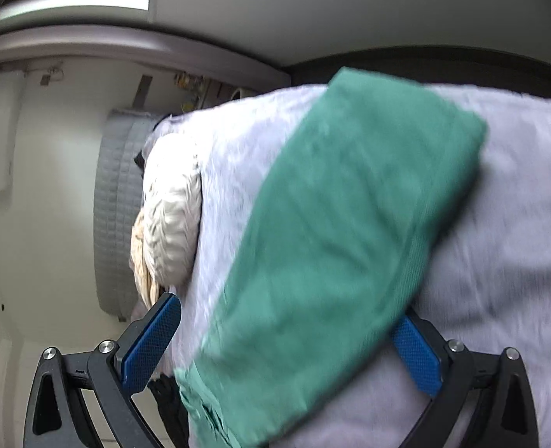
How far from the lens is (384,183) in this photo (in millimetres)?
104

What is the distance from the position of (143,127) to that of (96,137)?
38.3 cm

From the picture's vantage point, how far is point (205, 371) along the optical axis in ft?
1.022

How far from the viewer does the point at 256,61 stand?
109.5 cm

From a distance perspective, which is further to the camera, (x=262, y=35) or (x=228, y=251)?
(x=262, y=35)

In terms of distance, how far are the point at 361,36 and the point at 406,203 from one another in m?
0.977

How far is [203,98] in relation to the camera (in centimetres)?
140.6

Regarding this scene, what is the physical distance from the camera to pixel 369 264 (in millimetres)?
108

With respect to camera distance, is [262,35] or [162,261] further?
[262,35]

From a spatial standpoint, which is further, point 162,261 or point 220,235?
point 162,261

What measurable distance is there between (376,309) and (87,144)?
1.831m

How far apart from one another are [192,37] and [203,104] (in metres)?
0.535

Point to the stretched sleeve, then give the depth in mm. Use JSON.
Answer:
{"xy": [345, 233], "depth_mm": 121}

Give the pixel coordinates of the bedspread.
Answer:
[520,233]

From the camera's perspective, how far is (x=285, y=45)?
919mm

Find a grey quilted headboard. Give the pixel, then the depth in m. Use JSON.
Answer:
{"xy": [119, 194], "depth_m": 1.348}

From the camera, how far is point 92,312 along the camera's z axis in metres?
1.634

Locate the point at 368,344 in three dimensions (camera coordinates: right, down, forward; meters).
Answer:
(0.044, 0.058, 0.099)

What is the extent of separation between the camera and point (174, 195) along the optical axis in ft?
1.343

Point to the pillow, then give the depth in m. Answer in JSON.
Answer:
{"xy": [174, 214], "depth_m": 0.408}

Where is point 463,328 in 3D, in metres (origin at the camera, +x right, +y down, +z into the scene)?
(0.085, 0.047, 0.076)
